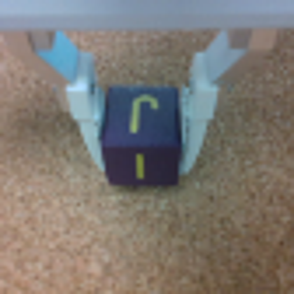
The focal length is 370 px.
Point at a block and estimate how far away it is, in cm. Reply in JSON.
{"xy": [141, 134], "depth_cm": 18.1}
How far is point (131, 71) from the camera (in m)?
0.259
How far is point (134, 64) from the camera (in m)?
0.262
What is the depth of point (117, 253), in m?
0.191
